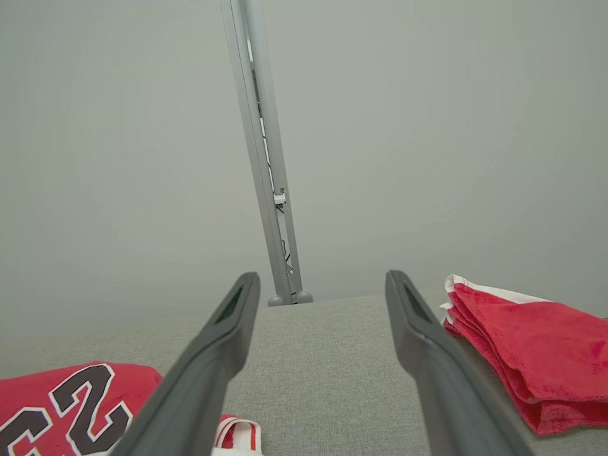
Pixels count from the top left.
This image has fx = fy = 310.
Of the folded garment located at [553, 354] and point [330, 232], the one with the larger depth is point [330, 232].
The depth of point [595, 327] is 270 millimeters.
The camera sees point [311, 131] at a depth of 671 millimeters.
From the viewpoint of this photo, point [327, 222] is 723 millimeters away.
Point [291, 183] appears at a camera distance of 703 millimeters.
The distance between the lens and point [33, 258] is 744 millimeters.
